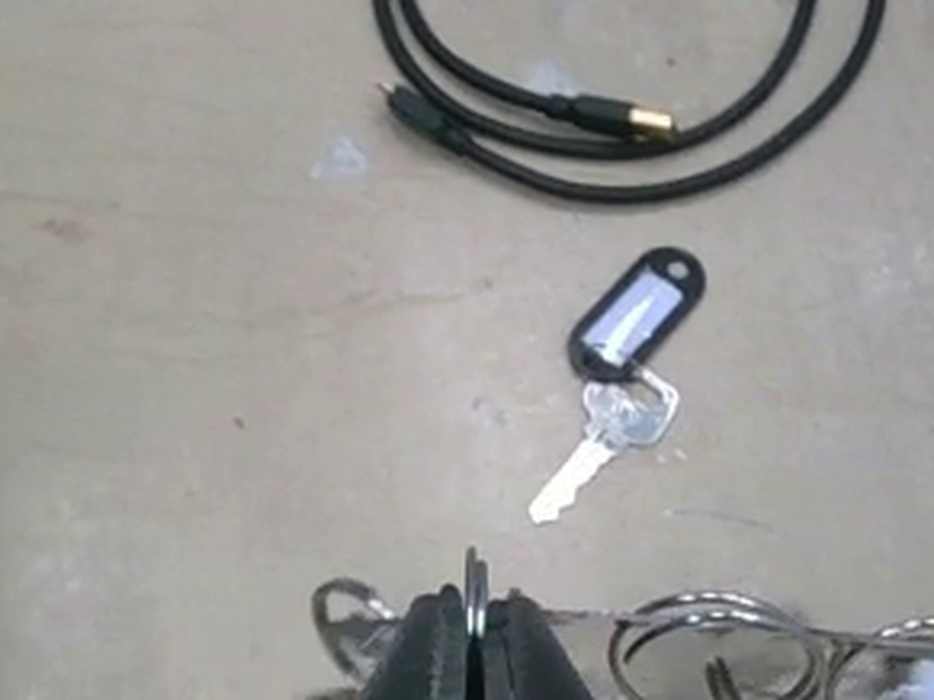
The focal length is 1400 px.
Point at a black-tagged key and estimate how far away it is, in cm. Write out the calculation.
Location: (646, 306)
Endpoints: (583, 375), (689, 254)
Size in pixels = √((689 - 583)² + (375 - 254)²) = 161 px
True size ≈ 4.9 cm
Distance from the camera = focal length · true size / size in pixels = 1400 · 4.9 / 161 = 42.6 cm
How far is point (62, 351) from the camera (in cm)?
41.3
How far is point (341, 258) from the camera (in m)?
0.418
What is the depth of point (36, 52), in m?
0.452
